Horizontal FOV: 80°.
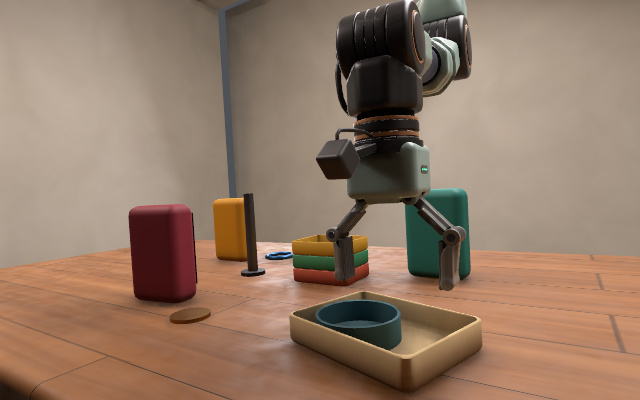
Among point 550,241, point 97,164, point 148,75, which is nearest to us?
point 550,241

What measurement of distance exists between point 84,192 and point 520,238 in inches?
97.82

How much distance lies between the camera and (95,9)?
2.256 meters

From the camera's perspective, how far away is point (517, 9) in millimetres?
2087

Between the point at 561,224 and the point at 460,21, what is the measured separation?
185.5 cm

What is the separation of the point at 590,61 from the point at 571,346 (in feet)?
6.913

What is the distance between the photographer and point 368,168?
35.7cm

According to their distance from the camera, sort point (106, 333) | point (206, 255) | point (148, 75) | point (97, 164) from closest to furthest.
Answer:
point (106, 333) < point (206, 255) < point (97, 164) < point (148, 75)

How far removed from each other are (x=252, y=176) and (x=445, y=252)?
9.699 ft

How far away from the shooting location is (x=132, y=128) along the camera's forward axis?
2.427 meters

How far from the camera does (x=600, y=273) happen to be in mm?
613

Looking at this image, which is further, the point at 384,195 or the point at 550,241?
the point at 550,241

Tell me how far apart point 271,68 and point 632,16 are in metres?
2.243

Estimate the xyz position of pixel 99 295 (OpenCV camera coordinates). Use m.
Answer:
(-0.378, 0.164, 0.652)

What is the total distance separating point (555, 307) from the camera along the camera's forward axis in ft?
1.532

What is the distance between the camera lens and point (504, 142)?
7.080 ft

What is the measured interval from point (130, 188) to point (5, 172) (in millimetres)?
641

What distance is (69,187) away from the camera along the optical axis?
210.8 cm

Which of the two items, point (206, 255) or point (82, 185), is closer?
point (206, 255)

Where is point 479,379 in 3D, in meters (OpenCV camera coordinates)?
(0.129, 0.145, 0.309)

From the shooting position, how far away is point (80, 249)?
214.6 centimetres

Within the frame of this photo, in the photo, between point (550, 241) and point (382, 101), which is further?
point (550, 241)

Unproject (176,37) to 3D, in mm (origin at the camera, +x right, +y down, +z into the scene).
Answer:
(-1028, -1164, 2727)
